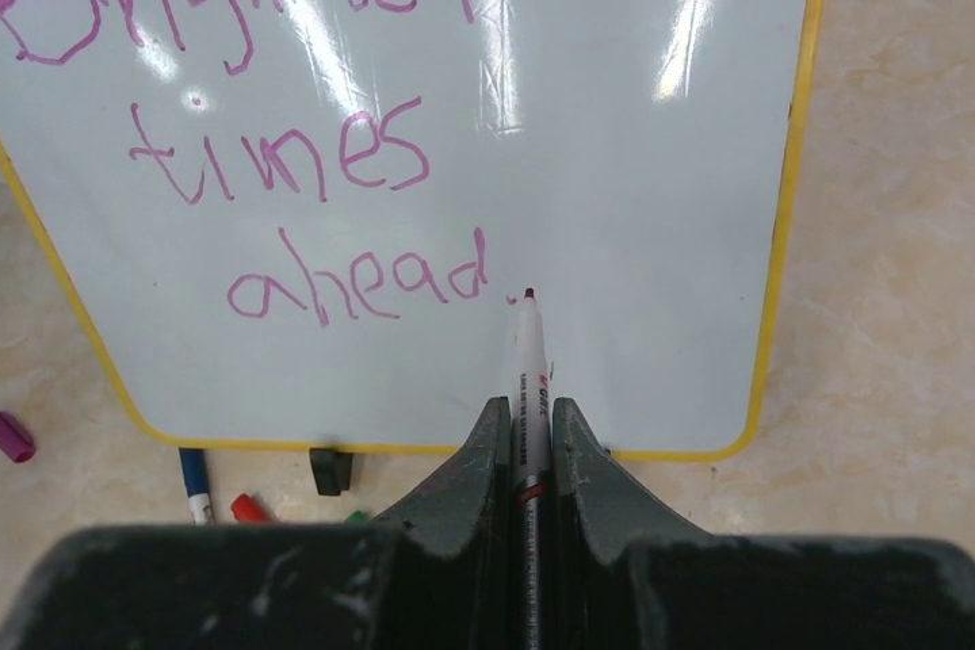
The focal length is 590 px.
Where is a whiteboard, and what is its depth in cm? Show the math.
Position in the image: (316, 169)
Opposite edges: (37, 228), (773, 228)
Span in the image = 773 − 37 = 736 px
True span ≈ 33.8 cm
Depth = focal length × true span ÷ span in the image = 590 × 33.8 ÷ 736 = 27.1 cm
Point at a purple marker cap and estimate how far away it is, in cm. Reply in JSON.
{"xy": [2, 427], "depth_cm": 36.7}
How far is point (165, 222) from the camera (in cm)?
27.1
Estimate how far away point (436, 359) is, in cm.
29.2
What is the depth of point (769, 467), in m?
0.330
